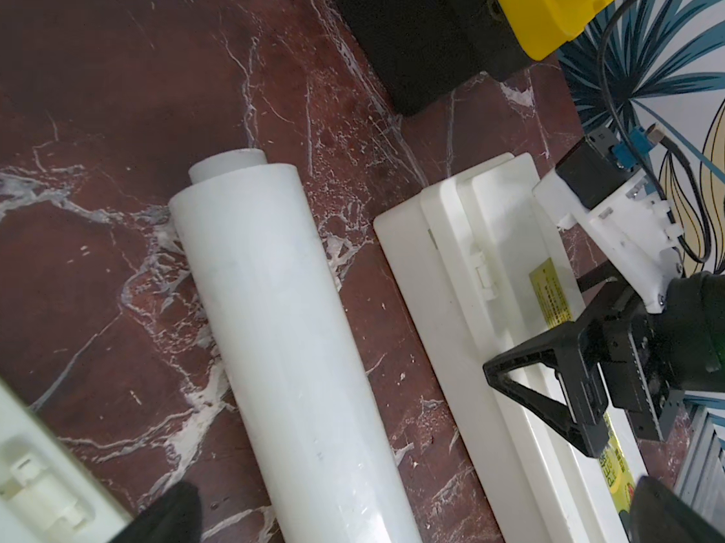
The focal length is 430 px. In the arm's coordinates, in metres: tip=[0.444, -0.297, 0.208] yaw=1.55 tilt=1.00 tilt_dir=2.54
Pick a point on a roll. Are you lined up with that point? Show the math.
Roll: pixel (245, 226)
Spot straight below the gripper: (186, 439)
Gap right in the image ~ -0.003 m
Gap up in the image ~ 0.093 m
Image right, in the arm's axes = (cos(yaw), sin(yaw)) = (cos(1.55), sin(1.55)) = (0.021, 1.000)
Image up, in the arm's axes = (-sin(yaw), cos(yaw)) = (-1.000, 0.021)
Move = gap right * image right + gap up * image up = -0.003 * (0.021, 1.000) + 0.093 * (-1.000, 0.021) = (-0.093, -0.001) m
Goal = tip + move = (0.444, -0.297) + (-0.093, -0.001) = (0.351, -0.298) m
Distance to move = sqrt((-0.093)**2 + (-0.001)**2) = 0.093 m
Lined up (within 0.02 m)? 0.093 >= 0.02, so no
